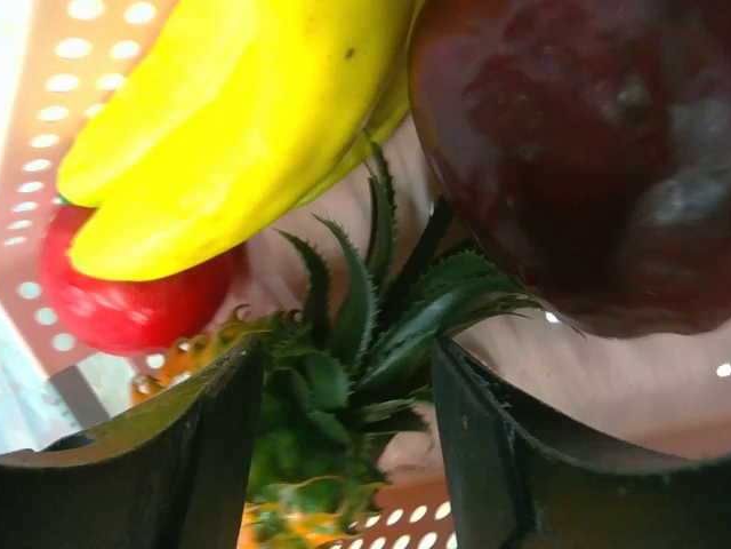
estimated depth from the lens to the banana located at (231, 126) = 13 cm
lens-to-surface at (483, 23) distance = 9 cm
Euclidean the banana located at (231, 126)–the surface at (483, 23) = 7 cm
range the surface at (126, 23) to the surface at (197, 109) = 4 cm
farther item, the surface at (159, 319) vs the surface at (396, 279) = The surface at (159, 319)
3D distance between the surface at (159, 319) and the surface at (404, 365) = 11 cm
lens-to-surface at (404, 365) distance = 16 cm
